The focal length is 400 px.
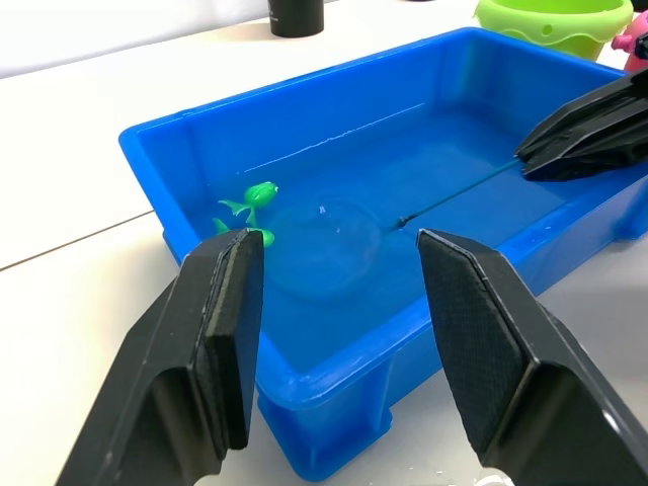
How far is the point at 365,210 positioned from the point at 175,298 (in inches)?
8.17

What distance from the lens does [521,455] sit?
61mm

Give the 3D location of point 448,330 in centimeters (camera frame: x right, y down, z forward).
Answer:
(2.8, 1.9, 8.0)

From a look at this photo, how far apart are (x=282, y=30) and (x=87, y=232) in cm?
42.8

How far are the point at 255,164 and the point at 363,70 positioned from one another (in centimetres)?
10.2

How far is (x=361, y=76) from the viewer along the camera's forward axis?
0.893ft

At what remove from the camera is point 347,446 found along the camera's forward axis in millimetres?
160

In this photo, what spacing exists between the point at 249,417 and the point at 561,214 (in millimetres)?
148

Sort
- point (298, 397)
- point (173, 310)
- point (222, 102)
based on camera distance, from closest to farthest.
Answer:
point (173, 310) → point (298, 397) → point (222, 102)

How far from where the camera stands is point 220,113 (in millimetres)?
236

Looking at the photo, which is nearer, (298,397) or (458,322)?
(458,322)

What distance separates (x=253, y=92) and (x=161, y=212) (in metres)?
0.112

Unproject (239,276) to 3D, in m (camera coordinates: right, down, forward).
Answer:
(-0.013, 0.007, 0.067)

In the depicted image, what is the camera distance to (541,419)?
0.057m

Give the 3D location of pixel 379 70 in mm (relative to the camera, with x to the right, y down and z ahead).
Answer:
(46, -122, 277)

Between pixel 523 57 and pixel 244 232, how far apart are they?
308mm

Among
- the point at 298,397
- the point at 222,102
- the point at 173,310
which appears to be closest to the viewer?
the point at 173,310

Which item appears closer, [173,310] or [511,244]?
[173,310]

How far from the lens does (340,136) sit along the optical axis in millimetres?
288

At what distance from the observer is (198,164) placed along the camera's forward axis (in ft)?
0.808

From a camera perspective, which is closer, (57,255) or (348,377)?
(348,377)

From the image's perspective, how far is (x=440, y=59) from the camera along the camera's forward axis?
30.3 centimetres

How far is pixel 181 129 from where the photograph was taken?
9.08 inches
